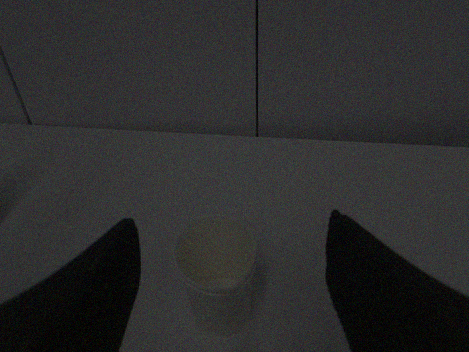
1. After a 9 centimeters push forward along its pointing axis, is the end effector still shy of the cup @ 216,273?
Yes.
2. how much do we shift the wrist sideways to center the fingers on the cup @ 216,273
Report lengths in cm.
Left: 1.3 centimeters.
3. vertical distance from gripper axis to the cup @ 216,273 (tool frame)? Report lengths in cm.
Down: 17.6 centimeters.
